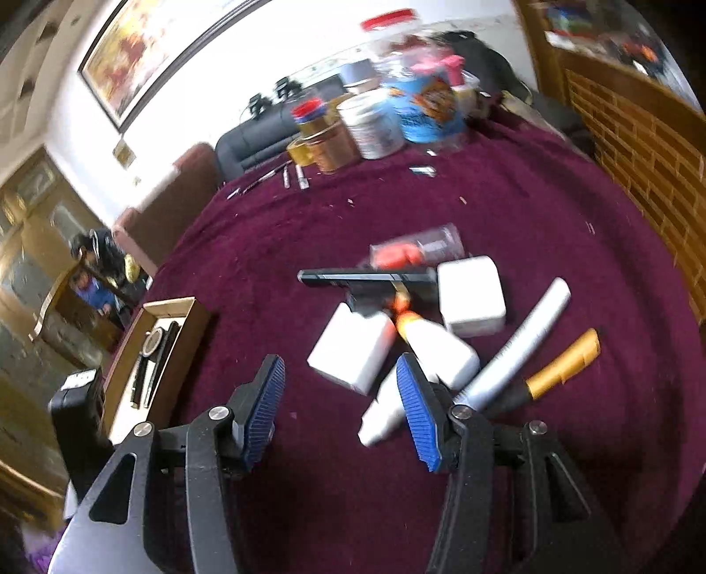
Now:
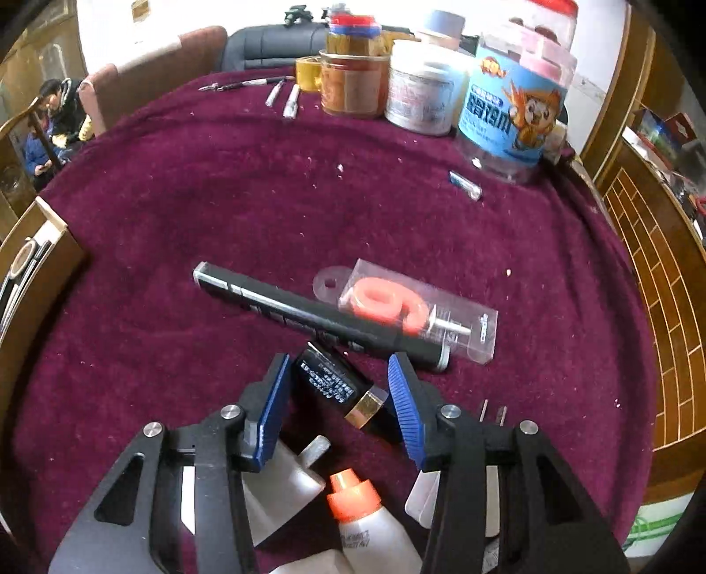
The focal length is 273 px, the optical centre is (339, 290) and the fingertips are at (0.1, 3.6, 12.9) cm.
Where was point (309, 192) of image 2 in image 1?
[339, 221]
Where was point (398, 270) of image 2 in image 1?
[401, 234]
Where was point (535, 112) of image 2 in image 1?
[435, 100]
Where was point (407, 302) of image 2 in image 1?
[405, 249]
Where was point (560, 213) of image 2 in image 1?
[491, 147]
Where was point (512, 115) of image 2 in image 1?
[424, 112]
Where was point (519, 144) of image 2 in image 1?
[440, 125]
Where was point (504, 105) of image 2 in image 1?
[416, 110]
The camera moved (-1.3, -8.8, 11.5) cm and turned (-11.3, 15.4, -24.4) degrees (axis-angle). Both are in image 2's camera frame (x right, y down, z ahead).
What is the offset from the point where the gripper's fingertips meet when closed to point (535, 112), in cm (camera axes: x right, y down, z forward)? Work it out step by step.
Match in image 1: (435, 100)
Lens distortion: too large to triangulate
Depth ≈ 15.3 cm
Right of the camera ≈ 17.3 cm
Down from the camera ≈ -15.6 cm
From the fingertips = (right, down, depth) − fingertips = (17.3, -15.6, 15.3) − (0.1, 3.6, 12.9) = (17.2, -19.2, 2.4) cm
Would closing now pinch that exact spot? no
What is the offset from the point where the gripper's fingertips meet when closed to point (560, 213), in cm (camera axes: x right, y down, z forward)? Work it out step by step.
Match in image 1: (491, 147)
Lens distortion: too large to triangulate
Depth ≈ 18.9 cm
Right of the camera ≈ 21.2 cm
Down from the camera ≈ -7.3 cm
From the fingertips = (right, down, depth) − fingertips = (21.2, -7.3, 18.9) − (0.1, 3.6, 12.9) = (21.1, -10.9, 6.0) cm
Would closing now pinch that exact spot? no
